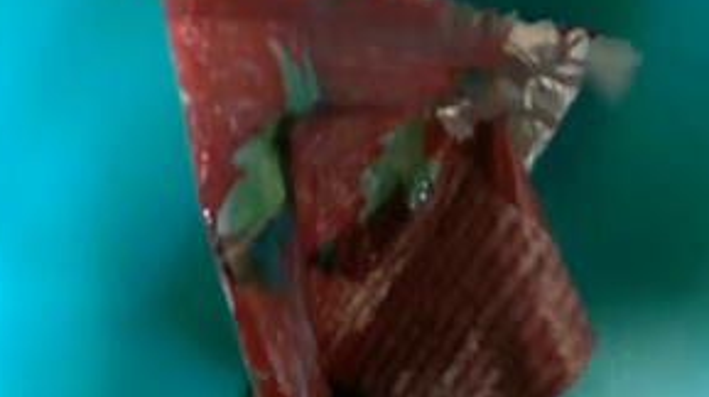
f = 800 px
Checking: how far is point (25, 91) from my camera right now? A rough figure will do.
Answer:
Point (25, 91) sits about 4in away.
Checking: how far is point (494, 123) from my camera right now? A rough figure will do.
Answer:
Point (494, 123) sits about 3in away.
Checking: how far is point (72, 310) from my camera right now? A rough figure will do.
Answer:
Point (72, 310) sits about 4in away.
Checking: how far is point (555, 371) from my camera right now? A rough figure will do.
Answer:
Point (555, 371) sits about 4in away.
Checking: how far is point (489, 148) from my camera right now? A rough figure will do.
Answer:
Point (489, 148) sits about 3in away.
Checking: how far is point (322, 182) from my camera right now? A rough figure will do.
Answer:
Point (322, 182) sits about 3in away.
